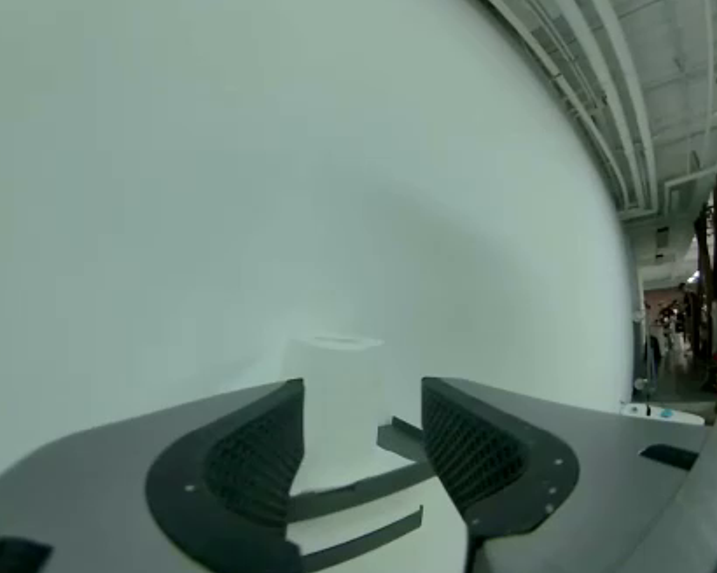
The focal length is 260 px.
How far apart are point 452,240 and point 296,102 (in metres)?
0.292

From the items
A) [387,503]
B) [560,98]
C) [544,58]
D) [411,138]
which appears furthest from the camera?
[560,98]

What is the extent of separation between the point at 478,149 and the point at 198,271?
1.787 feet

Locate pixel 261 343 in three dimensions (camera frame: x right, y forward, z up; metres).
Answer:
(-0.087, 0.231, -0.052)

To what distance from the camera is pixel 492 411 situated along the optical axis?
6.6cm

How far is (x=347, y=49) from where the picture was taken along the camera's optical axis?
1.023 feet

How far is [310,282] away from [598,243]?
5.663 ft

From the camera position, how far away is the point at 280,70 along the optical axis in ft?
0.830

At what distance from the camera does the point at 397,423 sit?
287 mm

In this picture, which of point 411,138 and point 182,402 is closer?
point 182,402

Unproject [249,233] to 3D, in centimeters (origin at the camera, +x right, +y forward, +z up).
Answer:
(-10.1, 23.1, 4.8)

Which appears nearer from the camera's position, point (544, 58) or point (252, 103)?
point (252, 103)

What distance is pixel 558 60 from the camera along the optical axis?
3.212 ft

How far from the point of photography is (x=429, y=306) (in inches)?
13.74

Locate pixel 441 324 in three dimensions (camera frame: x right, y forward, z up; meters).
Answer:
(0.115, 0.360, -0.054)

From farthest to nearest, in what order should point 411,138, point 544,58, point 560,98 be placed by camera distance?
point 560,98 → point 544,58 → point 411,138

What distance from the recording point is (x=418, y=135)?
1.224 feet

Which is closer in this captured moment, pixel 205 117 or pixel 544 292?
pixel 205 117

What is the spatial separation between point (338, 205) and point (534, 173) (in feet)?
2.312

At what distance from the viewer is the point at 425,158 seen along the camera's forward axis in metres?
0.376

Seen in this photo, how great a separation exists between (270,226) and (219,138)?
102mm

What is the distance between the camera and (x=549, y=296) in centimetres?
60.9

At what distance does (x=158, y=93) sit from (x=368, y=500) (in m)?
0.395
